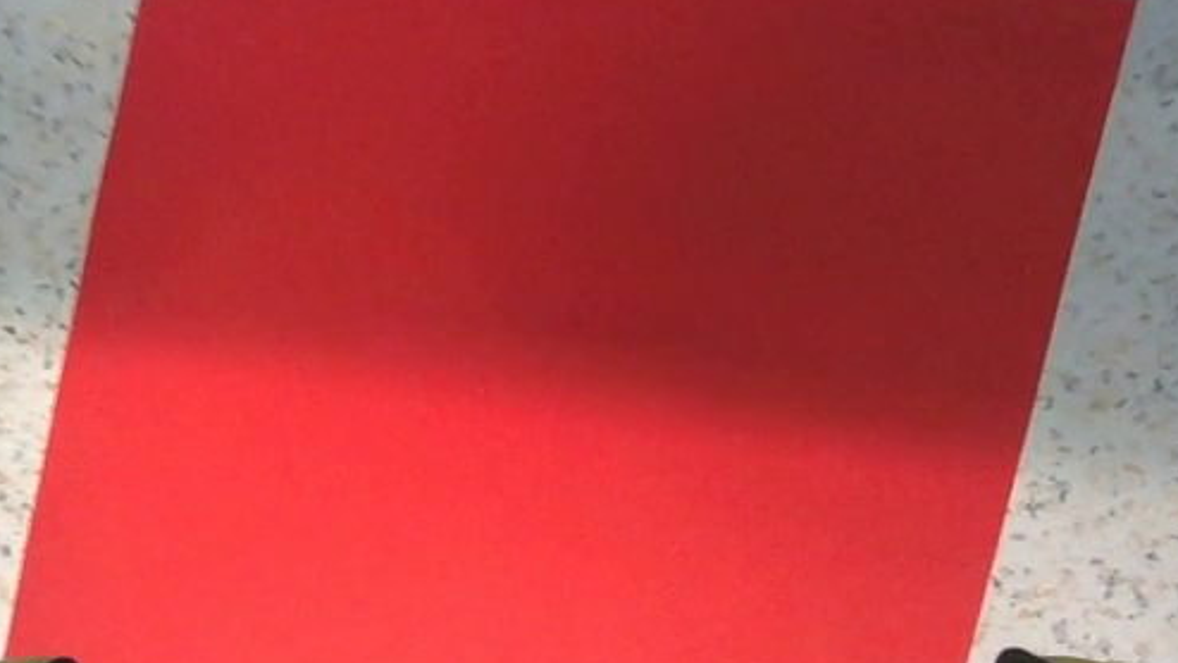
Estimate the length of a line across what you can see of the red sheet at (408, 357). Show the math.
True size ≈ 19.4 cm
Endpoints: (83, 287), (1006, 486)
Apparent size = sqrt((1006 - 83)^2 + (486 - 287)^2) = 944 px
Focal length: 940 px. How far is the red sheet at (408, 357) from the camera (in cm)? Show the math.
Depth = focal length * true size / apparent size = 940 * 19.4 / 944 = 19.3 cm
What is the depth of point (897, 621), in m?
0.177
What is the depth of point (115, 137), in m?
0.204
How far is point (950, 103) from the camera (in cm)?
17.4
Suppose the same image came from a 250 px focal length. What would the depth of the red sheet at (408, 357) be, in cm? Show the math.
Depth = focal length * true size / apparent size = 250 * 19.4 / 944 = 5.1 cm
